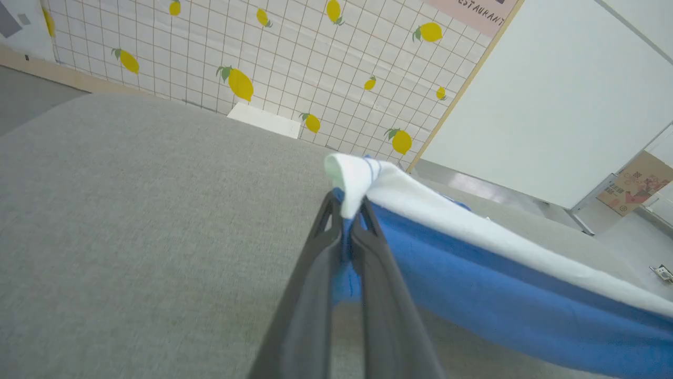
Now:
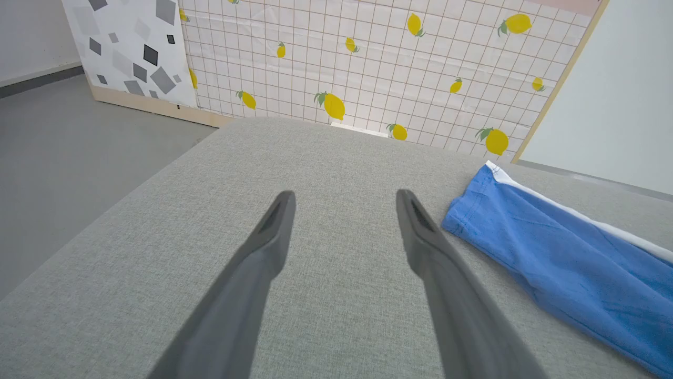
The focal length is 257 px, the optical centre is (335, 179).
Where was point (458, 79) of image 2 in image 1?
[373, 77]
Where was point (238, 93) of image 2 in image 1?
[115, 52]
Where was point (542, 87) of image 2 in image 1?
[444, 97]
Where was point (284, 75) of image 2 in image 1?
[178, 38]
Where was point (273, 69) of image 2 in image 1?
[163, 28]
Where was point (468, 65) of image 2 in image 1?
[383, 64]
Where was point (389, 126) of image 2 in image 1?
[302, 115]
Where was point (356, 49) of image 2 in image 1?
[269, 24]
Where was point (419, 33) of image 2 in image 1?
[338, 22]
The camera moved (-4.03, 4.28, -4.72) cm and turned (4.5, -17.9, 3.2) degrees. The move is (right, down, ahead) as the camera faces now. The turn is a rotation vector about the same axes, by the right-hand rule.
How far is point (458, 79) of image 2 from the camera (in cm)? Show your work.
In image 1: (373, 77)
Lens distortion: small
Corrected for the turn = (373, 77) rotated by (-4.5, 17.9, -3.2) degrees = (454, 87)
Disparity in y = 87 − 79 = 8 px, too small to triangulate
Depth ≈ 79.4 cm
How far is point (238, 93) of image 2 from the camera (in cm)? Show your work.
In image 1: (115, 52)
Lens distortion: too large to triangulate
Depth ≈ 97.1 cm
